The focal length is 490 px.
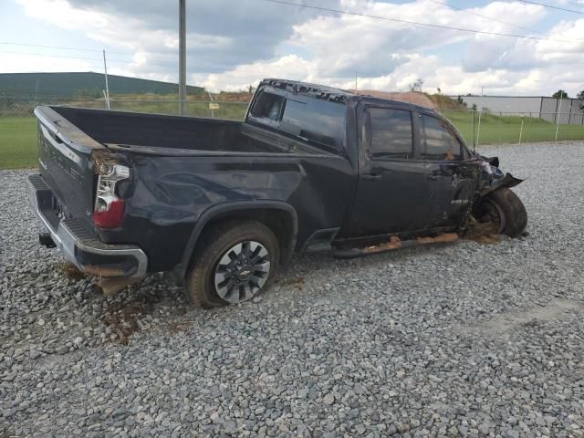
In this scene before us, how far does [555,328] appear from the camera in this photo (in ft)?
13.1

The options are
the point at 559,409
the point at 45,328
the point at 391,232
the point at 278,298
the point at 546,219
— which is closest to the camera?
the point at 559,409

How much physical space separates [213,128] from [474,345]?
359 cm

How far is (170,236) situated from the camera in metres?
3.45

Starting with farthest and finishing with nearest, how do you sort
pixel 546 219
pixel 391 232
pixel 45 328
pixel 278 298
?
pixel 546 219
pixel 391 232
pixel 278 298
pixel 45 328

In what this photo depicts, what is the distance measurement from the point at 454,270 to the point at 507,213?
1.64 metres

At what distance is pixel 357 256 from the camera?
4.77m

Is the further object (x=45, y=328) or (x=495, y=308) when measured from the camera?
(x=495, y=308)

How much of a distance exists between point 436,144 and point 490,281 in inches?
60.2

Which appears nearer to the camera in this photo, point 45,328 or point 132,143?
point 45,328

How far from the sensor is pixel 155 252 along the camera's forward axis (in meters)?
3.46

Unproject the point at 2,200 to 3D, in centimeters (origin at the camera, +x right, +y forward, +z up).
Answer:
(-454, 765, 29)

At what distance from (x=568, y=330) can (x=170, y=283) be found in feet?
11.2

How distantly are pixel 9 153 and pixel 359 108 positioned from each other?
436 inches

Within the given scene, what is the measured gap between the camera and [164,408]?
2830 mm

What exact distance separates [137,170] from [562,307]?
3.89 m

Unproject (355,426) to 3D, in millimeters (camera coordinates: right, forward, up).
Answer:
(356, 2744, -1167)

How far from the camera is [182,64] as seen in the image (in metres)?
14.9

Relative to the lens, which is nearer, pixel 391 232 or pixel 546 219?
pixel 391 232

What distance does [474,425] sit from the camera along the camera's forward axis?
279 centimetres

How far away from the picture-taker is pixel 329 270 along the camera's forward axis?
5043 millimetres

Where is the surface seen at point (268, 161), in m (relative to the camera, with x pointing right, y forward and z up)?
(-0.18, 3.81, 0.45)

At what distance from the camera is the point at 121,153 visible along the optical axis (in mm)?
3135
